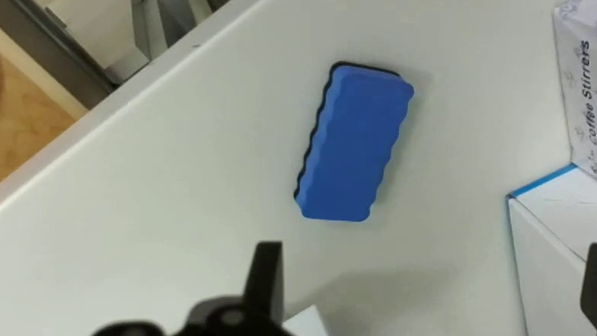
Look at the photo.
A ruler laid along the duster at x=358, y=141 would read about 10.9 centimeters.
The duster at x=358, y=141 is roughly 5.6 centimeters across.
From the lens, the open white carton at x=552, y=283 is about 45.4 centimeters away.
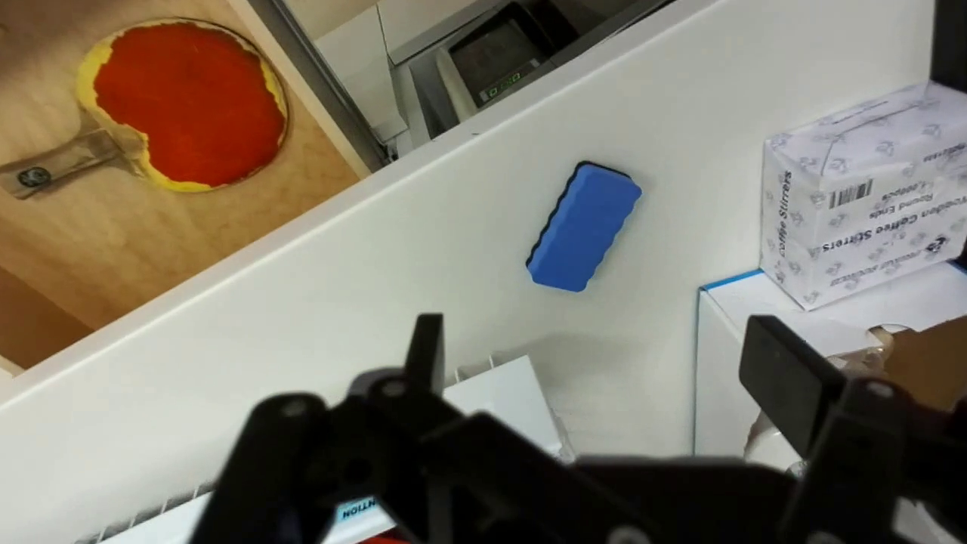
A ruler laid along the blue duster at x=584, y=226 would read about 10.9 centimeters.
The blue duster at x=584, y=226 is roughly 5.7 centimeters across.
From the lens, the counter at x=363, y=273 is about 44.6 centimeters away.
